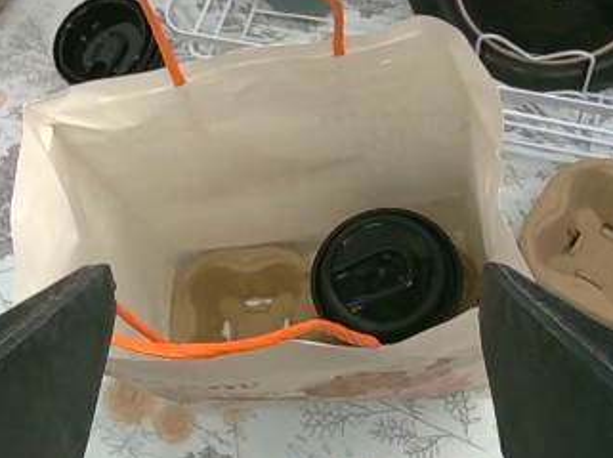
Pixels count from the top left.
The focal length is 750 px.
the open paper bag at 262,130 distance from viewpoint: 0.385 m.
